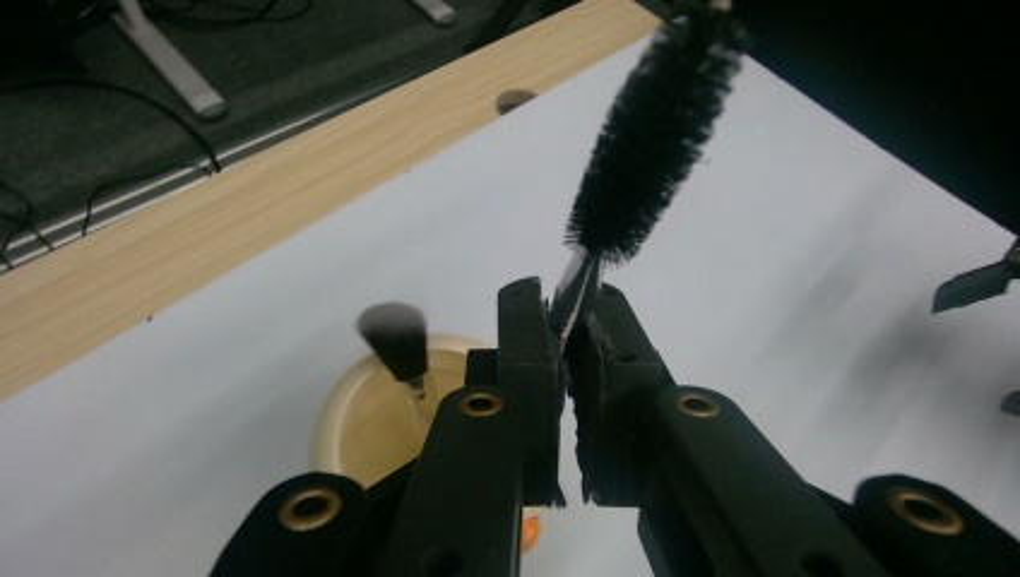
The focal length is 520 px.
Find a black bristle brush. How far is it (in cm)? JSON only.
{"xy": [667, 106], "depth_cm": 7.0}
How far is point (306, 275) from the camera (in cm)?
34.7
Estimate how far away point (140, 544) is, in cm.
26.0
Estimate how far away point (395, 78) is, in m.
1.421
